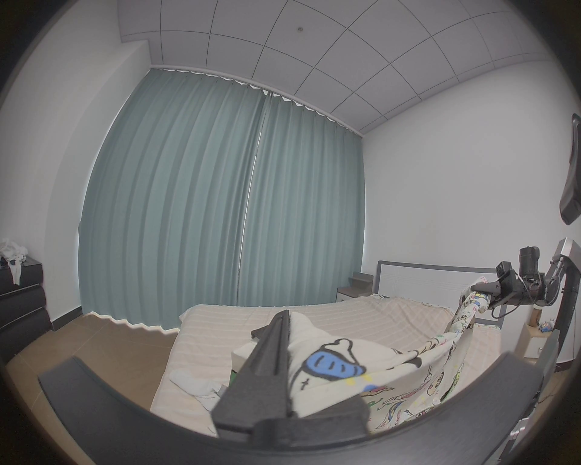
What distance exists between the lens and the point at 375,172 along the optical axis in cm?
205.3

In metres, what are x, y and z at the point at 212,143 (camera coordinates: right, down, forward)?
(-0.776, -0.889, 1.339)

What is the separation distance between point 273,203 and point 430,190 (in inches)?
67.81

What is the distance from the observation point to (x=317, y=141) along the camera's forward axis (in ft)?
6.28

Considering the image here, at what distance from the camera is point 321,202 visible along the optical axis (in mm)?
1878

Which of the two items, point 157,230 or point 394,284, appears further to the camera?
point 394,284

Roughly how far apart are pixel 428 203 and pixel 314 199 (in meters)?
1.30

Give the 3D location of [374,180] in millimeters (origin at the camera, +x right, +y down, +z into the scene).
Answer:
(1242, -767, 2061)

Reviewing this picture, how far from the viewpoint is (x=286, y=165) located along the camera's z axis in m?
1.69

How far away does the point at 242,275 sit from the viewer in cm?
141.8

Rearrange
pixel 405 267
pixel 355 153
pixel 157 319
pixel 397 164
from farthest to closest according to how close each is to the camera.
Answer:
pixel 355 153 → pixel 397 164 → pixel 405 267 → pixel 157 319

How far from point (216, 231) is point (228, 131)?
1.05 m

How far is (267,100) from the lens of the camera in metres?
1.60

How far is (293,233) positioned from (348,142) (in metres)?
1.76

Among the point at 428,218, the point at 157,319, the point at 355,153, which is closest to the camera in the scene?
the point at 157,319

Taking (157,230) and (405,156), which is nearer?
(157,230)

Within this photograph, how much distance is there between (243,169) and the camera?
147.4 cm

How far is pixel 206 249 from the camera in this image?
4.262 ft

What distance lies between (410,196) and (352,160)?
3.387 feet

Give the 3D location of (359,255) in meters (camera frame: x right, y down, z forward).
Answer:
(0.989, 0.325, 2.114)

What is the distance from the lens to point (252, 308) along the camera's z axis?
115.1 cm

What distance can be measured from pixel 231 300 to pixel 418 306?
168.4 centimetres

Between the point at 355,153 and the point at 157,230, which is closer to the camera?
the point at 157,230
